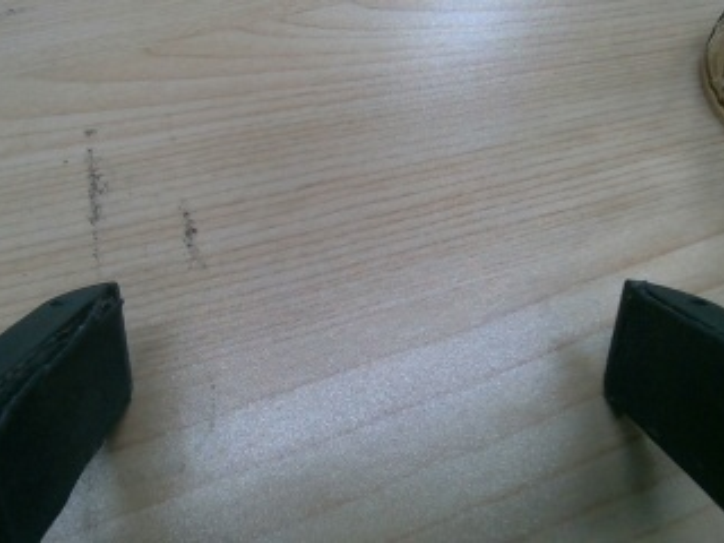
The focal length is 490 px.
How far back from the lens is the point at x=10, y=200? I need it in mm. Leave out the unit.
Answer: 111
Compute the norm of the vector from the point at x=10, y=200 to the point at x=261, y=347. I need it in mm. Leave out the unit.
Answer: 73
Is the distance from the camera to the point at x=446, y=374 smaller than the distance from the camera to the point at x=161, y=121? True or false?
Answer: true
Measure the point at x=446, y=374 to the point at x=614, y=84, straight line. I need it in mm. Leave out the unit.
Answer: 102
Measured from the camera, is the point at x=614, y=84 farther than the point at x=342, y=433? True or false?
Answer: true
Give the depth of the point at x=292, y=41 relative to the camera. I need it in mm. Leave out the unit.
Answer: 143
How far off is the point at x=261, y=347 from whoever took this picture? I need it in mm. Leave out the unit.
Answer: 103
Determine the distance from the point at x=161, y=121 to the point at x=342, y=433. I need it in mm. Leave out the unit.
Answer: 92
